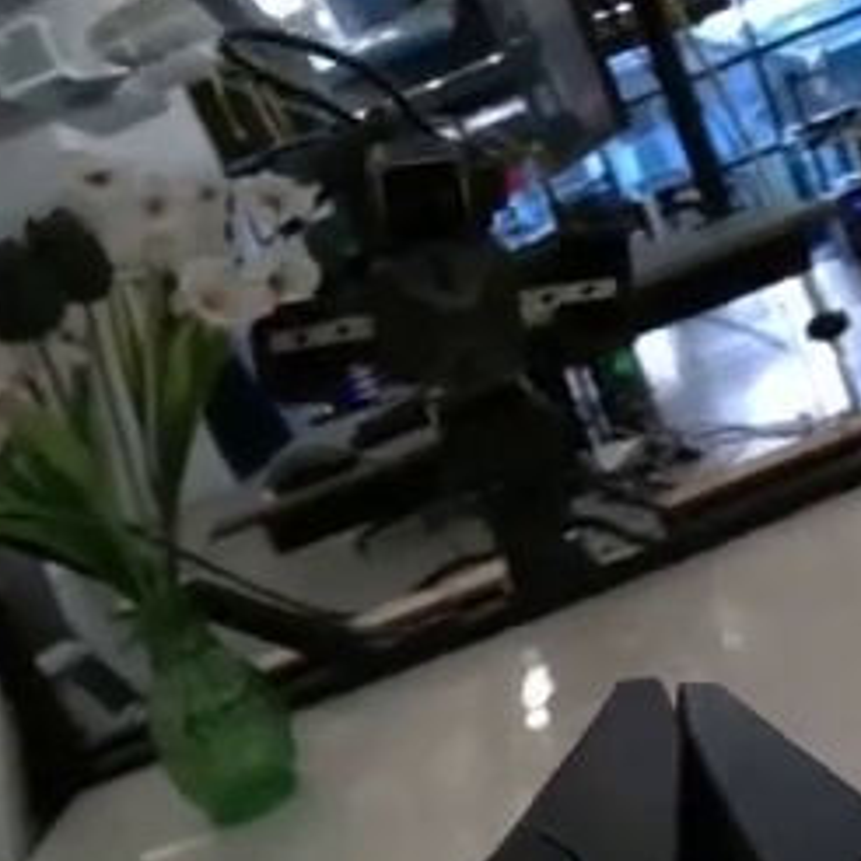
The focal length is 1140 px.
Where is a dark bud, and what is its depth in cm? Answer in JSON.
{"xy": [19, 299], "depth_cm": 49.5}
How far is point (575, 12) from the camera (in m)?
1.42
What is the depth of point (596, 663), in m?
0.66
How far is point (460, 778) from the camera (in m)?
0.58
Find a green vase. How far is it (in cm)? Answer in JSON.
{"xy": [222, 733], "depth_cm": 62.5}
